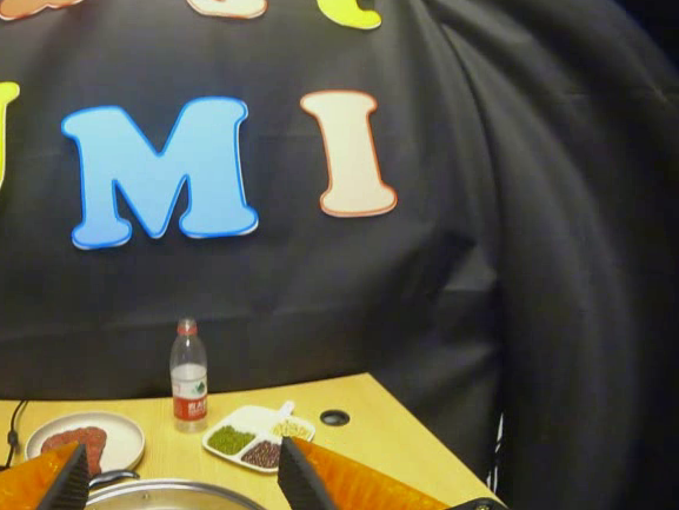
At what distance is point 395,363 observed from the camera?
86.0 centimetres

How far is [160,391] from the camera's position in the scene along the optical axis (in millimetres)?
644

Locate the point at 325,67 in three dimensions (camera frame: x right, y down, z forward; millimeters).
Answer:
(14, -447, 728)

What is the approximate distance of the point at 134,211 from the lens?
58.7 cm

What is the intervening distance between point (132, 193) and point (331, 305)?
45.7cm

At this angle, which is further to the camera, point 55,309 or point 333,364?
point 333,364

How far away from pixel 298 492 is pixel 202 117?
68.2 cm

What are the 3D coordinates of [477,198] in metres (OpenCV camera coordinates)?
(0.356, -0.158, 0.894)

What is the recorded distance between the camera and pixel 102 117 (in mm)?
543

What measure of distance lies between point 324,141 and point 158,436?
69.4 cm

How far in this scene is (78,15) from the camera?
492 mm

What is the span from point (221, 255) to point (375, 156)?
39.8 centimetres

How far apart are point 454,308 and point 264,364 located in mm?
461

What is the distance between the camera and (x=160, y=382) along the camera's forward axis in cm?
64.1

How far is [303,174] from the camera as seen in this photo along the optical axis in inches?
28.28

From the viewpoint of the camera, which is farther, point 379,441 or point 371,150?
point 371,150

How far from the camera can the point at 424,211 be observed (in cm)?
83.8

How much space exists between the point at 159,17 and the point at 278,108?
33.3 cm

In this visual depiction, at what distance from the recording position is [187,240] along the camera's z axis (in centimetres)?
63.6

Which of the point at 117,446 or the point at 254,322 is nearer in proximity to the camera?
the point at 117,446

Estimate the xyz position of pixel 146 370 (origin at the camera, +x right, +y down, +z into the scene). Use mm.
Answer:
(-360, 256, 626)
